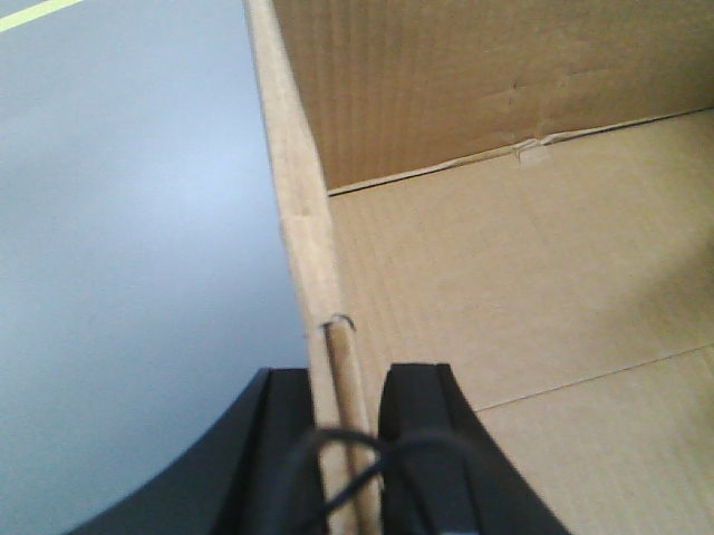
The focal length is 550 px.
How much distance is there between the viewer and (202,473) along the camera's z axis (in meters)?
0.074

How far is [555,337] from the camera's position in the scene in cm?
29.4

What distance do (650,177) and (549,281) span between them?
0.317 ft

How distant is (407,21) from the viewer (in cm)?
23.9

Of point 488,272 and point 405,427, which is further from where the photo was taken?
point 488,272

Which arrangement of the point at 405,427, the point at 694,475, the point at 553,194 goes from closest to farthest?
1. the point at 405,427
2. the point at 694,475
3. the point at 553,194

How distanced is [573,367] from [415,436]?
23.2 cm

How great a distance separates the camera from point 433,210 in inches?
12.61

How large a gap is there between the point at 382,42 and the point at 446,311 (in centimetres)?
14.2

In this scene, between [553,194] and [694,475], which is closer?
[694,475]

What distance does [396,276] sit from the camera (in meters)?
0.299

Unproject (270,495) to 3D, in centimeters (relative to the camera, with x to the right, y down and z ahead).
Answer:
(-1.0, 3.5, 7.7)

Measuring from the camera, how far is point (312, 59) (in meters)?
0.255

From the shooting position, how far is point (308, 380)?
0.329 feet

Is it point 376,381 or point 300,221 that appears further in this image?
point 376,381

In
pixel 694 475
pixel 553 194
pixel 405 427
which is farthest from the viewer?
pixel 553 194

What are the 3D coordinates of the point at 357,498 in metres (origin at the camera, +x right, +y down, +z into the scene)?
(0.002, 0.038, 0.083)

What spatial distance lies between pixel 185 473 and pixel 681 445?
264 millimetres

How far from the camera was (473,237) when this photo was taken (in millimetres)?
313

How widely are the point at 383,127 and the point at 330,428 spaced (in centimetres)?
24.1

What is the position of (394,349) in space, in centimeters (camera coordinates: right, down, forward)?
(2.7, 5.7, 29.3)

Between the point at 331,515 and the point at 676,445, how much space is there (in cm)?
24.7

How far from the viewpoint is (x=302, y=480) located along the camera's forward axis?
8.1 centimetres
